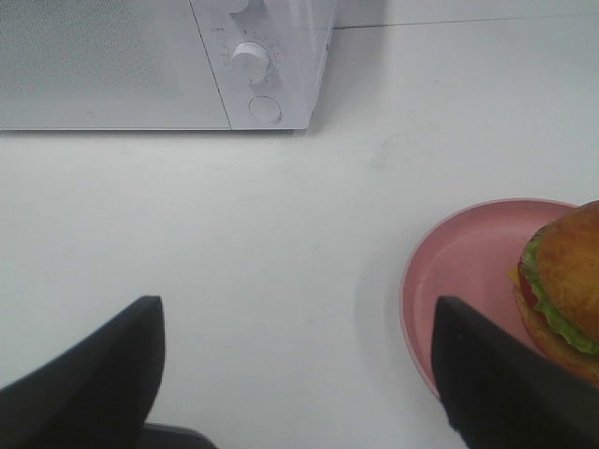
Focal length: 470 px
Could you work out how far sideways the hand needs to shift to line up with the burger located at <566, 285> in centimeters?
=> Right 17.0 cm.
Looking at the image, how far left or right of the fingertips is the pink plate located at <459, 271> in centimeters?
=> Right 13.9 cm.
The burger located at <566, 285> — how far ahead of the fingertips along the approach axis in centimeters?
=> 15.3 cm.
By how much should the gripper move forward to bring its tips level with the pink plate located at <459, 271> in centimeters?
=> 24.6 cm.
